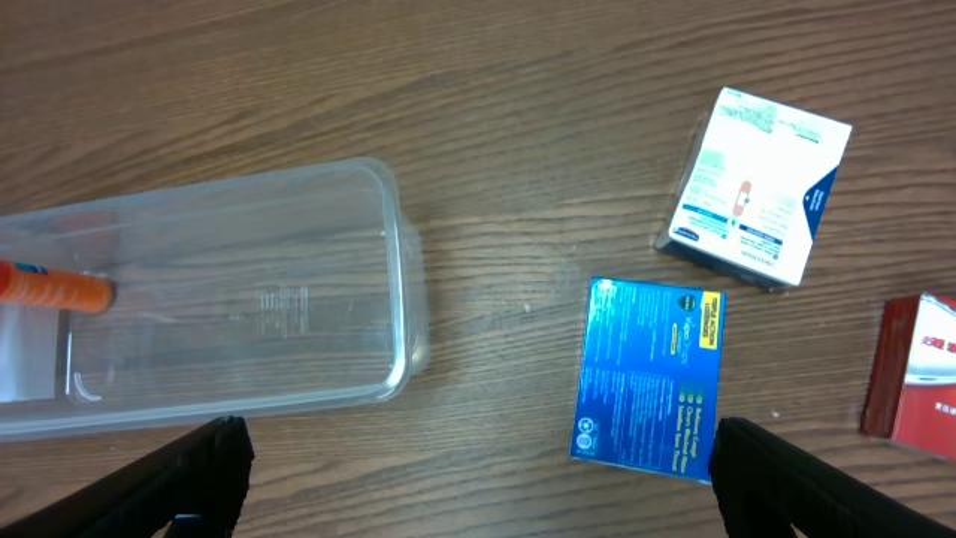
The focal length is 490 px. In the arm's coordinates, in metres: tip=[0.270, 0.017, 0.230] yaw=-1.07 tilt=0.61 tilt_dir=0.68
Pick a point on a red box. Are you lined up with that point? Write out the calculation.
Red box: at (911, 398)
Where the gripper would land if lowered straight down: (520, 379)
Gap right in the picture ≈ 0.220 m
Gap up in the picture ≈ -0.006 m
Picture right, in the arm's axes = (cos(yaw), sin(yaw)) = (cos(-1.07), sin(-1.07)) = (0.480, -0.877)
Picture up, in the arm's axes = (-sin(yaw), cos(yaw)) = (0.877, 0.480)
Move = gap right × picture right + gap up × picture up = 0.220 × (0.480, -0.877) + (-0.006) × (0.877, 0.480) = (0.100, -0.196) m
Goal = tip + move = (0.270, 0.017) + (0.100, -0.196) = (0.370, -0.179) m
Length of the move = √(0.100² + (-0.196)²) = 0.220 m
Lined up (within 0.02 m)? 0.220 ≥ 0.02, so no
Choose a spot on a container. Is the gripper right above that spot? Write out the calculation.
Container: at (263, 322)
Where the gripper would land if lowered straight down: (520, 379)
Gap right in the picture ≈ -0.194 m
Gap up in the picture ≈ 0.039 m
Picture right, in the arm's axes = (cos(yaw), sin(yaw)) = (cos(-1.07), sin(-1.07)) = (0.480, -0.877)
Picture up, in the arm's axes = (-sin(yaw), cos(yaw)) = (0.877, 0.480)
Move = gap right × picture right + gap up × picture up = -0.194 × (0.480, -0.877) + 0.039 × (0.877, 0.480) = (-0.059, 0.189) m
Goal = tip + move = (0.270, 0.017) + (-0.059, 0.189) = (0.211, 0.206) m
Length of the move = √((-0.059)² + 0.189²) = 0.198 m
Lined up (within 0.02 m)? 0.198 ≥ 0.02, so no
